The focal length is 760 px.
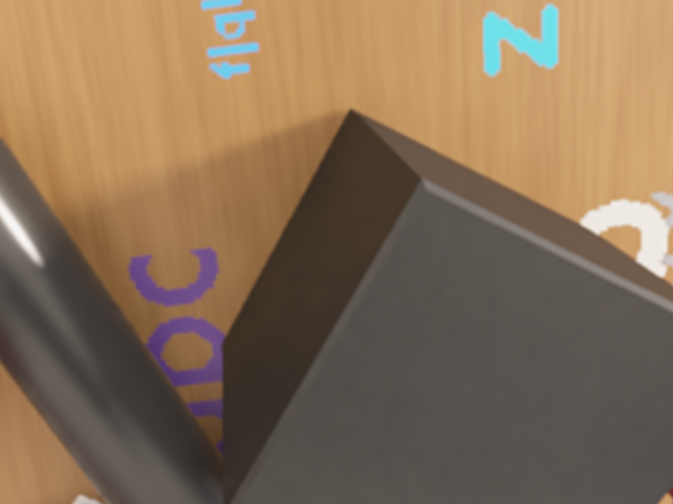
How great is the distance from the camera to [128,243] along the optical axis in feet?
0.350

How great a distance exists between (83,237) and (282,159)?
0.031m

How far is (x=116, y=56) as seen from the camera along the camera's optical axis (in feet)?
0.320

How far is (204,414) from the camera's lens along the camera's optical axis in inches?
4.64

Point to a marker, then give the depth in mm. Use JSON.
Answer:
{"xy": [85, 369], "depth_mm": 94}

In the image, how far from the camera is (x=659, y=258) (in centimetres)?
12.0

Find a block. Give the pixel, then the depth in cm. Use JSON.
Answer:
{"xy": [464, 385], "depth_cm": 7.6}

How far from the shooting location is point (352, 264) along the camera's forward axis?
0.247ft

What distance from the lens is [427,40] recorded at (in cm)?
10.3

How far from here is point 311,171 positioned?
10.7 centimetres

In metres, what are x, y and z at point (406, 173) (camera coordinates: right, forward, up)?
(0.006, 0.073, 0.007)

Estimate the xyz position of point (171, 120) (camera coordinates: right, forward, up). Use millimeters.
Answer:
(-23, 101, 18)

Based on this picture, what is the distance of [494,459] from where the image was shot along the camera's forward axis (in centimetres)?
7.9
